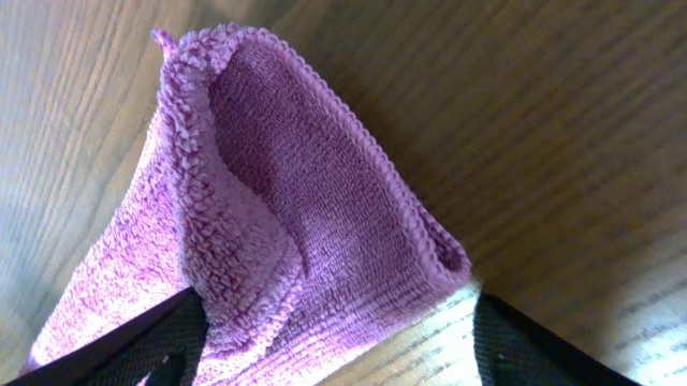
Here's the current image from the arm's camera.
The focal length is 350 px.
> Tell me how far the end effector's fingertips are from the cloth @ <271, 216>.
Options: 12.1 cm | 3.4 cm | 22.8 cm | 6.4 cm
3.4 cm
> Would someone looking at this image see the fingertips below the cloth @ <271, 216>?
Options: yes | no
yes
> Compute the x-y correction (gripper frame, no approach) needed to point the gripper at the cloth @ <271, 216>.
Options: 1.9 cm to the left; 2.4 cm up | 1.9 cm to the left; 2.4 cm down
1.9 cm to the left; 2.4 cm up
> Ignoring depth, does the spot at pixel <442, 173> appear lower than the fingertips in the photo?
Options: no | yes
no
